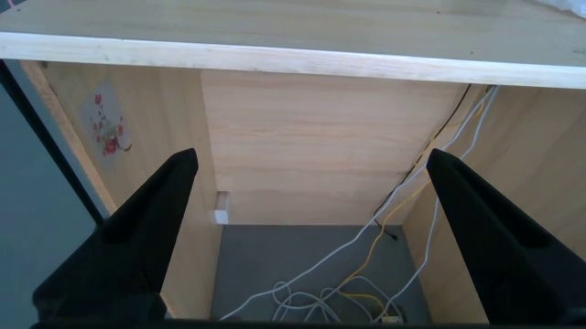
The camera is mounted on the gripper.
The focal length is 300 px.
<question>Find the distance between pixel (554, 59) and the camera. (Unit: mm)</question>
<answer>Maybe 242 mm.</answer>
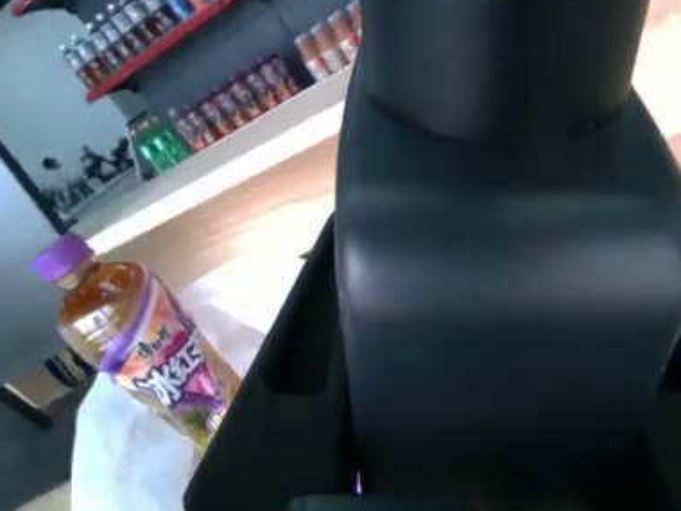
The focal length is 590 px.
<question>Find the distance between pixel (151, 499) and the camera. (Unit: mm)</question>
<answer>Maybe 405 mm.</answer>
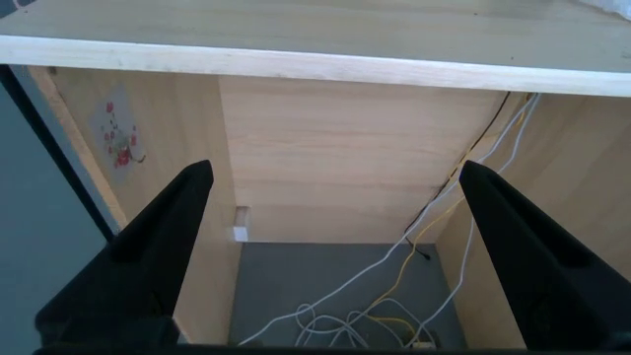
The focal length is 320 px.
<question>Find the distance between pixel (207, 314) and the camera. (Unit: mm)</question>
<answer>Maybe 714 mm.</answer>
